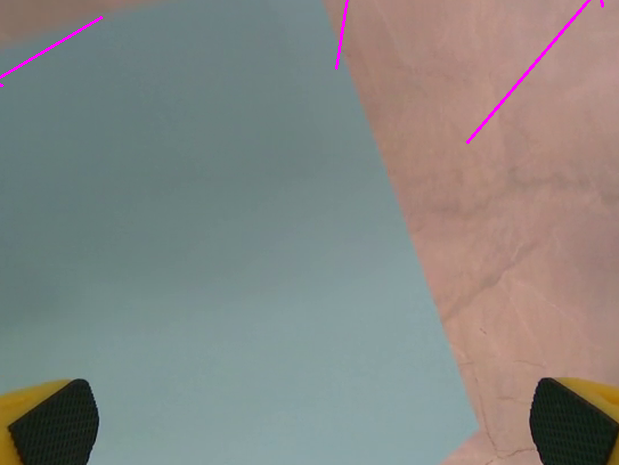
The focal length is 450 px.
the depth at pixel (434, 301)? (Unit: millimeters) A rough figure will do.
171 mm
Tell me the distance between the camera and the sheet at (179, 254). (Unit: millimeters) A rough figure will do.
127 mm
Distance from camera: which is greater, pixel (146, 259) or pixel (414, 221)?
Pixel (414, 221)
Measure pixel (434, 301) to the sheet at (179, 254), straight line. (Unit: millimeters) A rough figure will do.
98 mm
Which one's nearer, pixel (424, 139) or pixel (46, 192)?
Pixel (46, 192)
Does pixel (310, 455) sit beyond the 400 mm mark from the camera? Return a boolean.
False
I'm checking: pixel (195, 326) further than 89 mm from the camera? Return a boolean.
True
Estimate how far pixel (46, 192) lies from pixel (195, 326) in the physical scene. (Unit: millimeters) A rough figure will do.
54 mm
